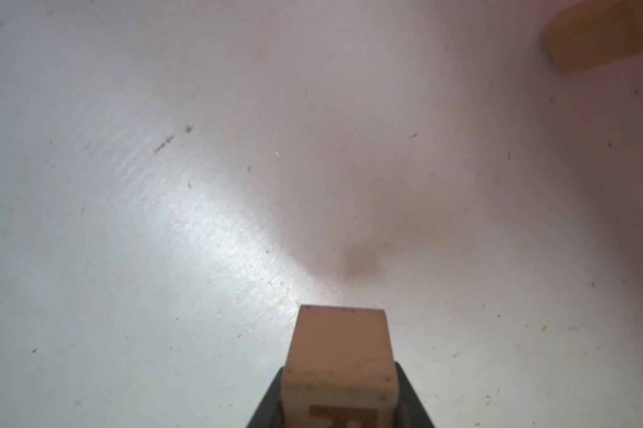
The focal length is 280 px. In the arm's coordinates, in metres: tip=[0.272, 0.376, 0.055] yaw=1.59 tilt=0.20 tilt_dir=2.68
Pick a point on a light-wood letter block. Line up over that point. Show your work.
Light-wood letter block: pixel (339, 359)
Where the gripper would land: (344, 379)
Error right in the picture ≈ -0.004 m
Error up in the picture ≈ 0.020 m
Picture right, in the arm's axes = (cos(yaw), sin(yaw)) = (cos(1.59), sin(1.59)) = (-0.019, 1.000)
Picture up, in the arm's axes = (-sin(yaw), cos(yaw)) = (-1.000, -0.019)
Move = error right · picture right + error up · picture up = -0.004 · (-0.019, 1.000) + 0.020 · (-1.000, -0.019) = (-0.020, -0.004) m
Goal = tip + move = (0.272, 0.376) + (-0.020, -0.004) = (0.252, 0.372) m
Length of the move = √((-0.020)² + (-0.004)²) = 0.02040 m
Already lined up (within 0.02 m)? 0.02040 ≥ 0.02, so no
